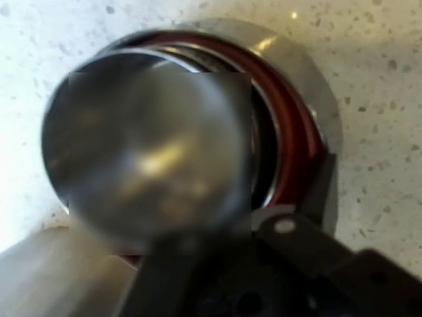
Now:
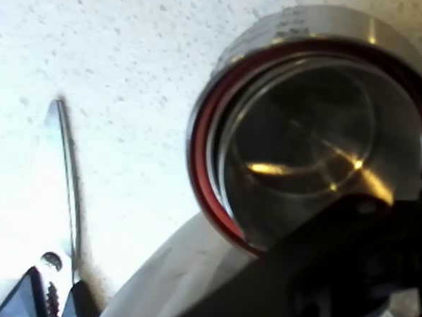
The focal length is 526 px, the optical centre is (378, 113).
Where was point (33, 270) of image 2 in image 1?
out of view
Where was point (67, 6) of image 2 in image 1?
out of view
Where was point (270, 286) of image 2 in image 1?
on the gripper
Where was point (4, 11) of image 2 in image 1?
out of view
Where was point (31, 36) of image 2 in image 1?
out of view
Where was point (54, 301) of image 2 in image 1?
out of view
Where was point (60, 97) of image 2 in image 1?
out of view
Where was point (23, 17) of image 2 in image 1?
out of view
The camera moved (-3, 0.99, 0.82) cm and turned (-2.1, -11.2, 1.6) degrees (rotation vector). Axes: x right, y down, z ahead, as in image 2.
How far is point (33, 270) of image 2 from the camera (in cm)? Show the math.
In image 1: out of view, so can't triangulate
Estimated depth ~ 28.3 cm
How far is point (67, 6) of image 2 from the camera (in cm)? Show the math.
In image 1: out of view, so can't triangulate
Estimated depth ~ 22.2 cm
